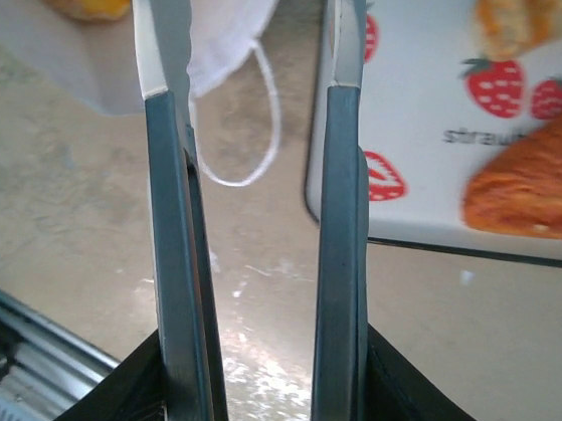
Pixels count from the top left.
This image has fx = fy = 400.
the fake bread @ <530, 10> lateral side - Right.
sideways offset of the white strawberry-printed tray @ <442, 109> from fingertips - 16.2 cm right.
fingertips to the orange loaf @ <525, 194> - 29.6 cm.
